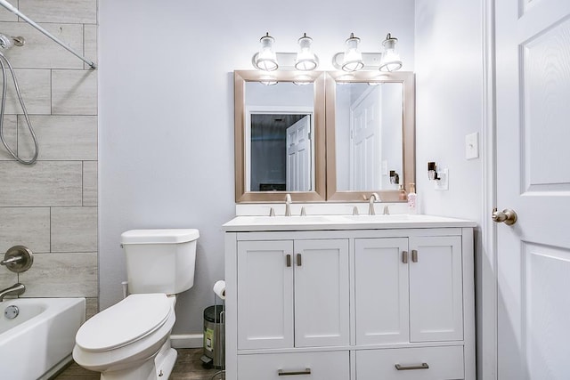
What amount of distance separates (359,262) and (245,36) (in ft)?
5.13

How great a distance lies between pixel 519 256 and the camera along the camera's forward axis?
1.15 metres

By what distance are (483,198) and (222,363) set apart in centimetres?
161

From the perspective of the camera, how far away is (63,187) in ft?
6.09

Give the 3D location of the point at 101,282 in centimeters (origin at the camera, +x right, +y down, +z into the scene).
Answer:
(-117, 59, 189)

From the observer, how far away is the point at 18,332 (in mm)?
1354

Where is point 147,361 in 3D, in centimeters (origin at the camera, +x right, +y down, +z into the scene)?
(-61, 76, 131)

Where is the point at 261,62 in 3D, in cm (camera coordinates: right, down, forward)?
(-15, -79, 185)

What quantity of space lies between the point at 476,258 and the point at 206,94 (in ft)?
5.80

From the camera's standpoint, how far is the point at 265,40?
180cm

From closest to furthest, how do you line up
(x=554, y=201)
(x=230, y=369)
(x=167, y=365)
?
(x=554, y=201)
(x=230, y=369)
(x=167, y=365)

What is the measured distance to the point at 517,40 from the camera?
1149 millimetres

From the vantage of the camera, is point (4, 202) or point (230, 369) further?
point (4, 202)

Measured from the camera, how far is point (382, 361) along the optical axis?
1.34m

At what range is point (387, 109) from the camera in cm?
196

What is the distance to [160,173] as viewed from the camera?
1899mm

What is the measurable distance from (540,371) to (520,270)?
0.36 meters

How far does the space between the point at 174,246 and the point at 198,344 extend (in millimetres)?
710

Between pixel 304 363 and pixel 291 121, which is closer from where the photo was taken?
pixel 304 363

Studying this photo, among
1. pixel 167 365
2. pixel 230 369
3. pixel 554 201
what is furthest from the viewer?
pixel 167 365

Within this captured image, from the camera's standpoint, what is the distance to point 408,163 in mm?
1962

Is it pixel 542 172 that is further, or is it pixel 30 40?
pixel 30 40

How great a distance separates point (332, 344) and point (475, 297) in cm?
70
